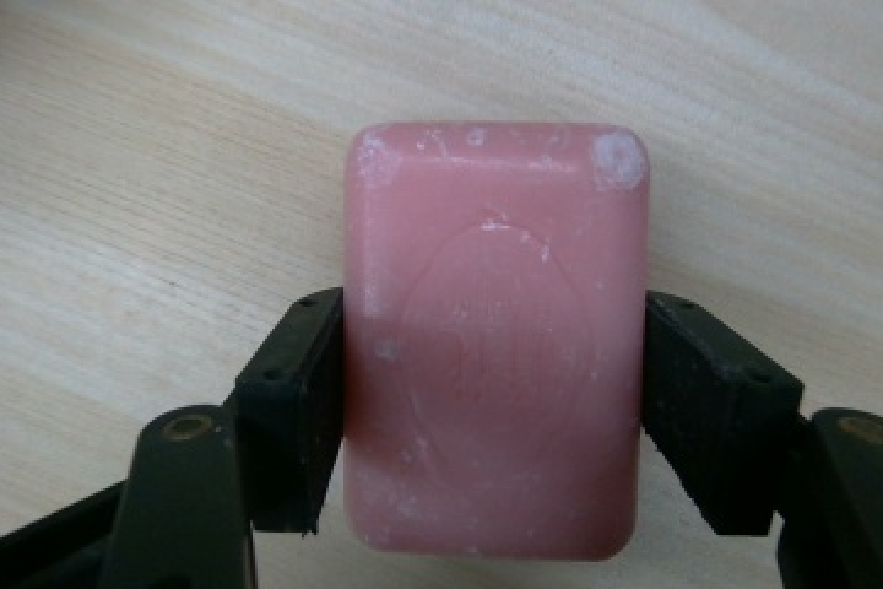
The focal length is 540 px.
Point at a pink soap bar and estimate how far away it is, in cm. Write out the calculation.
Pixel: (496, 285)
Edges: (496, 123), (496, 555)
Span in the image = 555 - 123 = 432 px
Actual span ≈ 6.5 cm
Depth = focal length × actual span / span in the image = 540 × 6.5 / 432 = 8.1 cm
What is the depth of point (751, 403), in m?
0.07
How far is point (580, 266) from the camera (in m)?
0.08
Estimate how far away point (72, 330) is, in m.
0.13
